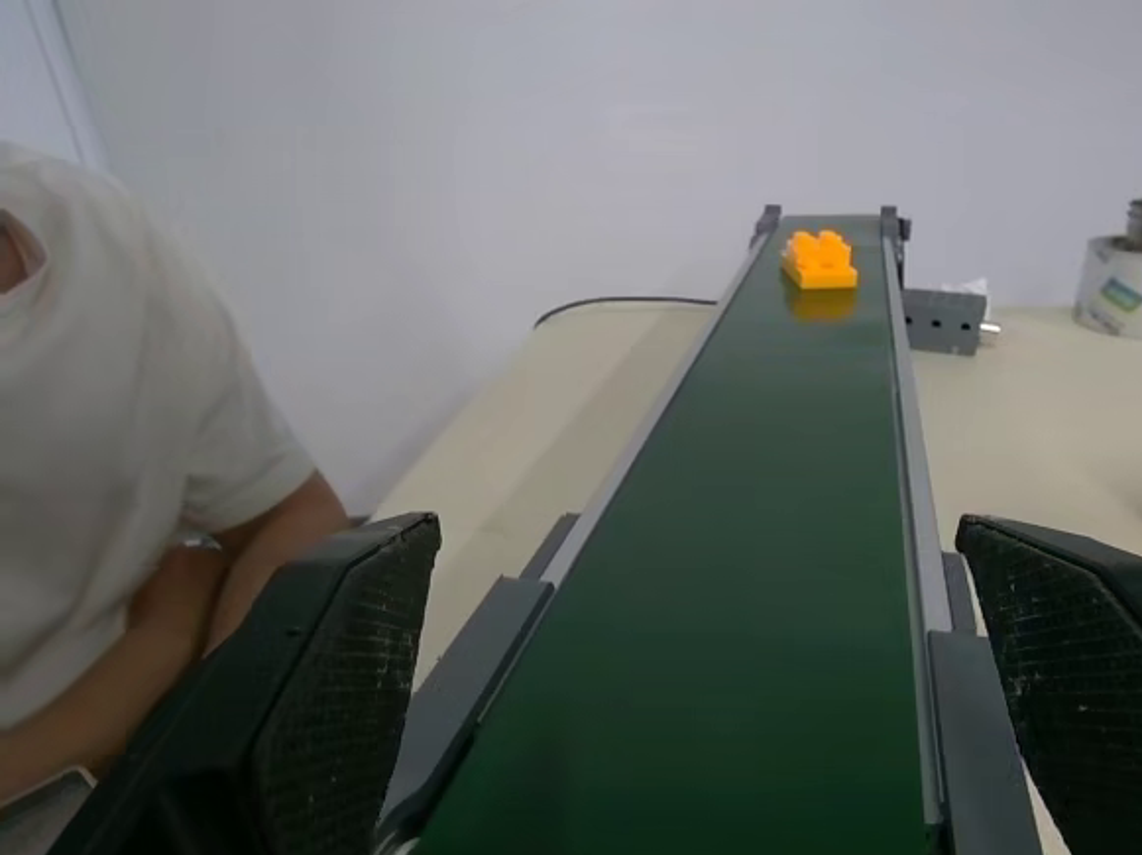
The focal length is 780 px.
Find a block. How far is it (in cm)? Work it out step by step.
Location: (820, 256)
Edge pixels: (782, 261), (851, 258)
Size in pixels = √((851 − 782)² + (261 − 258)²) = 69 px
True size ≈ 4.0 cm
Depth = focal length × true size / size in pixels = 780 × 4.0 / 69 = 45.2 cm
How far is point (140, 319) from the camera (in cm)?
51.7
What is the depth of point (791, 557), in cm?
18.9
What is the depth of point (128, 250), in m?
0.51
